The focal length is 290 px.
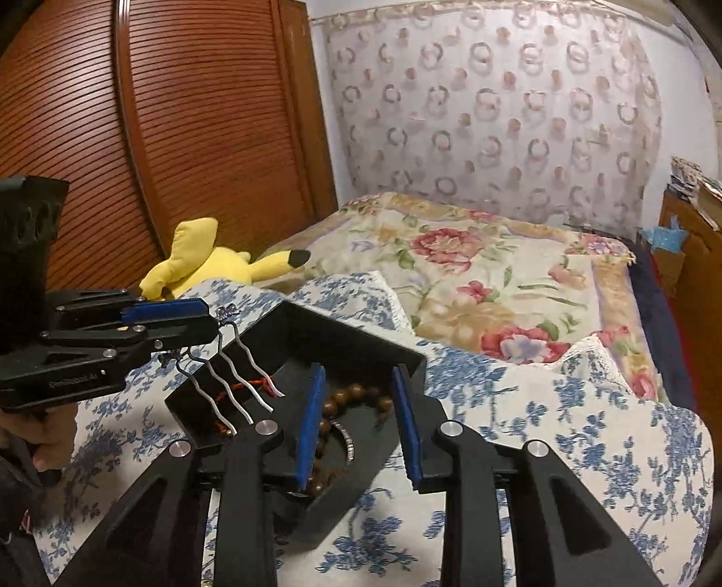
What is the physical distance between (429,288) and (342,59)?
1930mm

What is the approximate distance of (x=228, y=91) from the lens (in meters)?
0.77

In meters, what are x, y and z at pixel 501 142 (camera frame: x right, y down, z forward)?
(0.886, -0.957, 1.497)

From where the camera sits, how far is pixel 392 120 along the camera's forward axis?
1.76 m

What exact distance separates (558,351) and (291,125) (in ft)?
4.12

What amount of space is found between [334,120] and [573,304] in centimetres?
204.0

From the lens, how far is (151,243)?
2.399 feet

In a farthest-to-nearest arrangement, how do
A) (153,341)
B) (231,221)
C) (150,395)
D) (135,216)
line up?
(231,221) > (135,216) > (150,395) > (153,341)

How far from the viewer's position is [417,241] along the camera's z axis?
3.438 feet

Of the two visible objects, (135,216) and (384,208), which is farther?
(384,208)

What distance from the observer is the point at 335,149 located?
6.756 ft

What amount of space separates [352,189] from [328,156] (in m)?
0.35

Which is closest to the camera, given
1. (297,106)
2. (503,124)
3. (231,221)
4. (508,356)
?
(508,356)

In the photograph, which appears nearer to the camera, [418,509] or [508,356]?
[418,509]

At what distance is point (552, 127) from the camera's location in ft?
4.10

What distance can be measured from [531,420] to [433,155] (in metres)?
1.95

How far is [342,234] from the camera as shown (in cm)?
108.2

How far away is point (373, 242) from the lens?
1.05 meters

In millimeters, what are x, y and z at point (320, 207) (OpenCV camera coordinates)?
(-209, -447, 1456)

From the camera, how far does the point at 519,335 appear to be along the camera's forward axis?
57.3cm

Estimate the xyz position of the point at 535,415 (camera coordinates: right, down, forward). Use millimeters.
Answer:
(127, 87, 168)

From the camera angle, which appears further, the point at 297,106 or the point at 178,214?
the point at 297,106

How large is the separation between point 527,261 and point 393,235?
0.51 m
